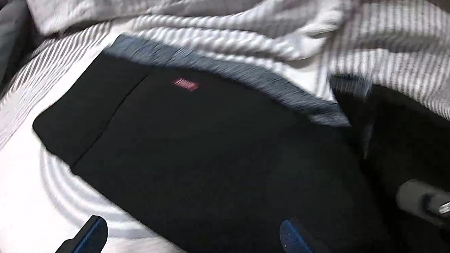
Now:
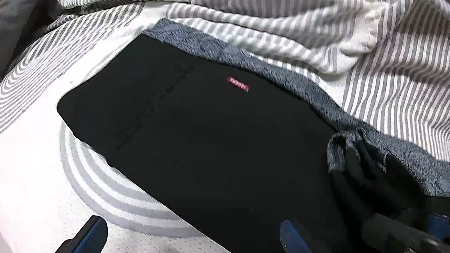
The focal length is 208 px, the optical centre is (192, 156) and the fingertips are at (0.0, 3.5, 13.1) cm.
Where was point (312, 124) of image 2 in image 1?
[270, 112]
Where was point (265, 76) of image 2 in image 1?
[212, 72]
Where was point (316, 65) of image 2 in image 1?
[280, 54]
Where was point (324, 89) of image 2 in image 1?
[290, 76]
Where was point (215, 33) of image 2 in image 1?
[175, 39]
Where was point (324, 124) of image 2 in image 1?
[285, 111]
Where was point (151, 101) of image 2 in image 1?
[109, 113]
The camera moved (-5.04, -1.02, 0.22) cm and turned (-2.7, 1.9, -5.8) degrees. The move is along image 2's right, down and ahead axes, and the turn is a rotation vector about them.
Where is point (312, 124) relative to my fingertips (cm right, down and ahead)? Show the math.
In image 1: (270, 112)
Lens distortion: too large to triangulate
Depth by eye: about 18.3 cm
Right of the camera: about 12.2 cm
Down from the camera: about -3.3 cm
Offset = (right, down, depth) - fingertips = (12.2, -3.3, 18.3) - (0.0, 3.5, 13.1) = (12.2, -6.8, 5.2) cm
Between the fingers? no
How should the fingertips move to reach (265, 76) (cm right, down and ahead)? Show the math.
In image 1: (212, 72)
Lens distortion: too large to triangulate
Depth by eye: about 19.3 cm
Right of the camera: about 7.6 cm
Down from the camera: about -8.3 cm
Offset = (right, down, depth) - fingertips = (7.6, -8.3, 19.3) - (0.0, 3.5, 13.1) = (7.6, -11.8, 6.2) cm
Between the fingers? no
